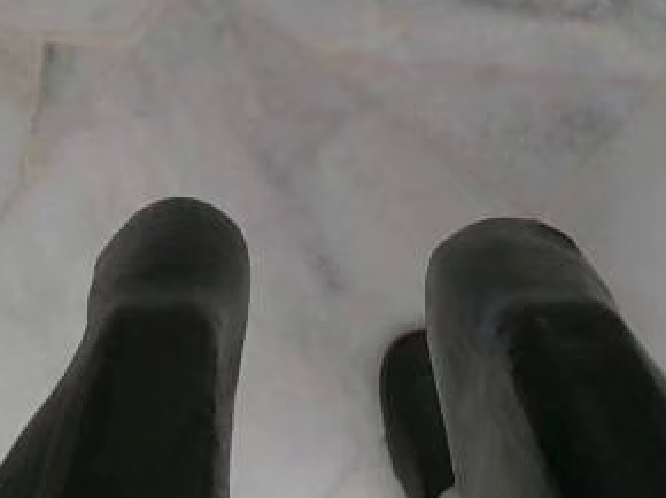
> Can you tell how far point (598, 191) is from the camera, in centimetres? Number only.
64.4
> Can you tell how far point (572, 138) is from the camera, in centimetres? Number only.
64.5
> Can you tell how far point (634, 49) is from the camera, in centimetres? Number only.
64.8
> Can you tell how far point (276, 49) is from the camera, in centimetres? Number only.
64.6
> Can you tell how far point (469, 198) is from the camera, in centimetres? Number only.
64.3
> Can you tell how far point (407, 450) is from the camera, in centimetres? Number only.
60.9
